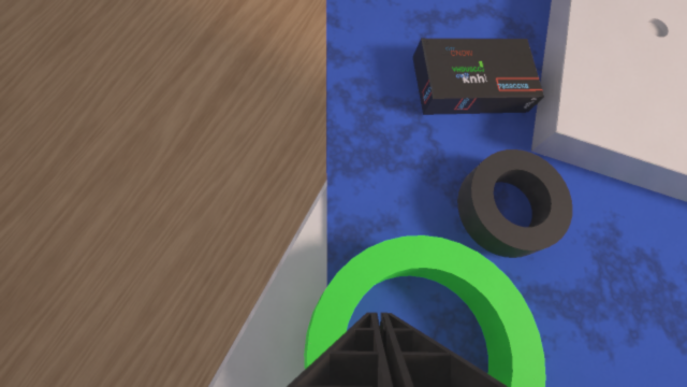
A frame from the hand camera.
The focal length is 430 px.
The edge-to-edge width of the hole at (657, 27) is 0.015m.
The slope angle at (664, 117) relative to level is 0°.
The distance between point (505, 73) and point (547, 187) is 0.071m.
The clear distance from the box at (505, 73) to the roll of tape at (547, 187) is 0.032m.
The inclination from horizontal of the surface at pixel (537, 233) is 0°.
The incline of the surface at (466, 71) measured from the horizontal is 0°.
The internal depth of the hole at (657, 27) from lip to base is 0.004m.
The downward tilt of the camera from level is 69°.
